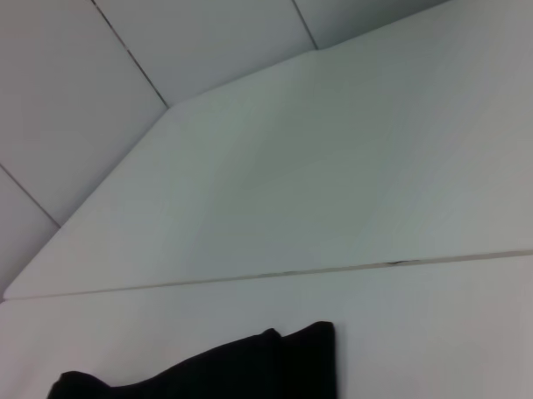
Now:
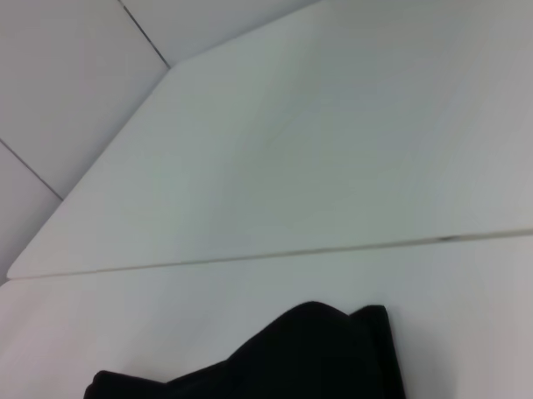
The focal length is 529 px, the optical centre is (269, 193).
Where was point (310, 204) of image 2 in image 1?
[282, 233]
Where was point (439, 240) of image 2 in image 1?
[387, 265]
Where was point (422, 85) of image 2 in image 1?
[387, 131]
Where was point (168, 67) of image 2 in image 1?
[167, 107]
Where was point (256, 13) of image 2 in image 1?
[249, 61]
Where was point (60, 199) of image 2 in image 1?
[58, 226]
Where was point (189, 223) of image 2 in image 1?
[174, 249]
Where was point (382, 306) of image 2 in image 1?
[330, 323]
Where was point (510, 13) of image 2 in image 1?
[467, 70]
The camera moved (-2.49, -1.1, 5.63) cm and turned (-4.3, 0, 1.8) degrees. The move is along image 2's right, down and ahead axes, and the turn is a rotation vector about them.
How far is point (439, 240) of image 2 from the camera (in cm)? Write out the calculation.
Same point in image 1: (387, 265)
Lens distortion: small
Corrected for the turn = (387, 265) rotated by (4.3, 0, -1.8) degrees = (388, 221)
Shift in x = 388 - 439 = -51 px
Pixels from centre = 388 - 269 = 119 px
Depth = (focal length * move right - pixels from centre * move ahead) / shift = (529 * (-2.49) - 119 * 5.63) / (-51) = (-1317.21 - 669.97) / (-51) = -1987.18 / (-51) = 39.0 cm
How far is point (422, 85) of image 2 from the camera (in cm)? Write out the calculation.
Same point in image 1: (387, 131)
Lens distortion: small
Corrected for the turn = (387, 131) rotated by (4.3, 0, -1.8) degrees = (386, 87)
Shift in x = 386 - 422 = -36 px
Pixels from centre = 386 - 269 = 117 px
Depth = (focal length * move right - pixels from centre * move ahead) / shift = (529 * (-2.49) - 117 * 5.63) / (-36) = (-1317.21 - 658.71) / (-36) = -1975.92 / (-36) = 54.9 cm
